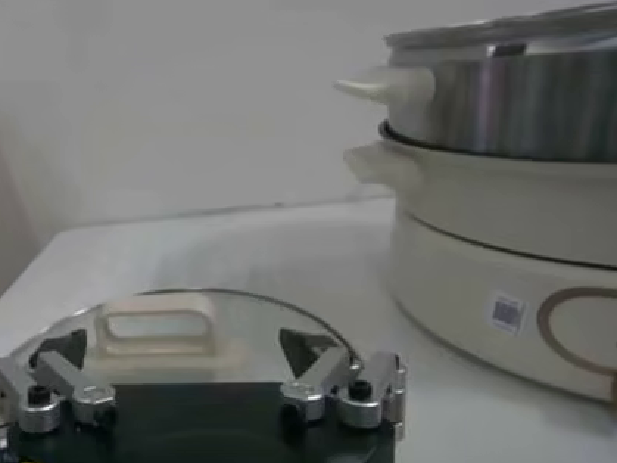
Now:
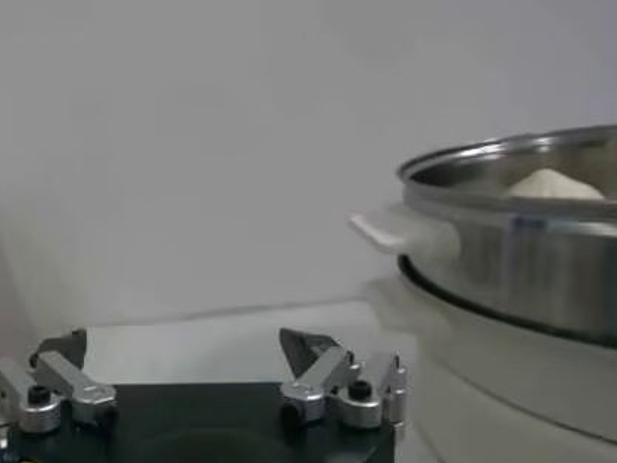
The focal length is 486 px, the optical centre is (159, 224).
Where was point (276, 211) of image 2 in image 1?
[269, 111]
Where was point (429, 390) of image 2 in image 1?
[400, 248]
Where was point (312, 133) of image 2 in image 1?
[309, 30]
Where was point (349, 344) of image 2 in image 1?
[333, 234]
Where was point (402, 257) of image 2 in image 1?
[384, 124]
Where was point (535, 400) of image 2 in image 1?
[492, 231]
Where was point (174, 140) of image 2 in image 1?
[170, 36]
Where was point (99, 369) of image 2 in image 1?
[92, 256]
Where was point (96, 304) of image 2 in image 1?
[91, 202]
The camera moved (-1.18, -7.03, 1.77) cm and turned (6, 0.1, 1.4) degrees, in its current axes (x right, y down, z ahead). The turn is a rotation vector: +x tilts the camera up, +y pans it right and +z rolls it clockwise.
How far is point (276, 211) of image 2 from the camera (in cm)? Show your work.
Same point in image 1: (269, 111)
Lens distortion: small
With the camera's turn undone = (269, 111) rotated by (-6, -0.1, -1.4) degrees = (264, 161)
Parallax in y = 161 − 211 = -50 px
Pixels from centre = 161 − 224 = -63 px
Depth = (focal length × move down − pixels from centre × move ahead) ÷ parallax = (486 × (-7.03) − (-63) × 1.77) ÷ (-50) = (-3416.58 − (-111.51)) ÷ (-50) = -3305.07 ÷ (-50) = 66.1 cm
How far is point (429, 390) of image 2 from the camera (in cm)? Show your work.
Same point in image 1: (400, 248)
Lens distortion: small
With the camera's turn undone = (400, 248) rotated by (-6, -0.1, -1.4) degrees = (403, 293)
Parallax in y = 293 − 390 = -97 px
Pixels from centre = 293 − 224 = 69 px
Depth = (focal length × move down − pixels from centre × move ahead) ÷ parallax = (486 × (-7.03) − 69 × 1.77) ÷ (-97) = (-3416.58 − 122.13) ÷ (-97) = -3538.71 ÷ (-97) = 36.5 cm
